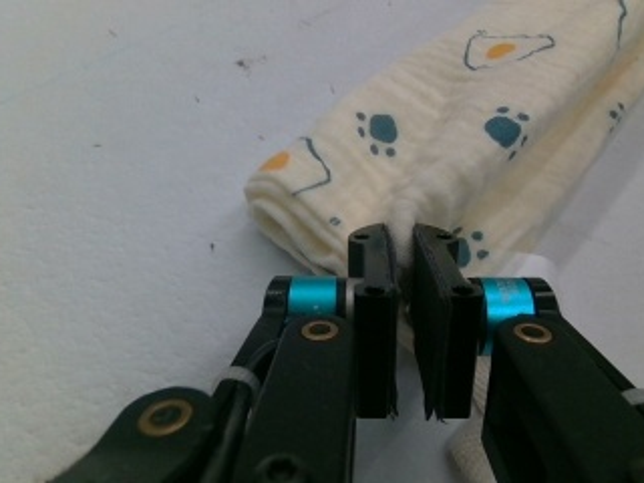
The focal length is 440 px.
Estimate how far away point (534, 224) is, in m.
0.140
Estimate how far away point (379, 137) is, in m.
0.121
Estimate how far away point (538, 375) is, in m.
0.060
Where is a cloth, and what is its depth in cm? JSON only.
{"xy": [455, 147], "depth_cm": 11.5}
